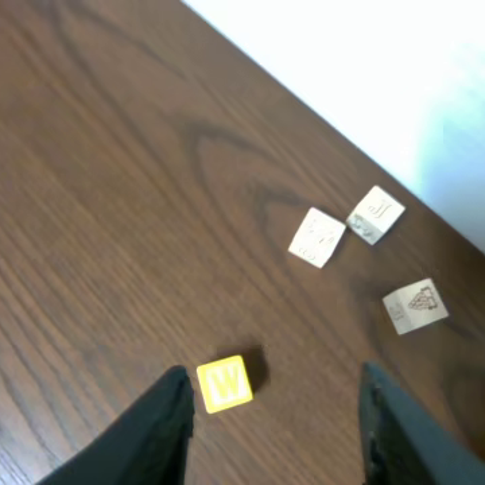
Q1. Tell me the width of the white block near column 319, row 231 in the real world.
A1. ~29 millimeters

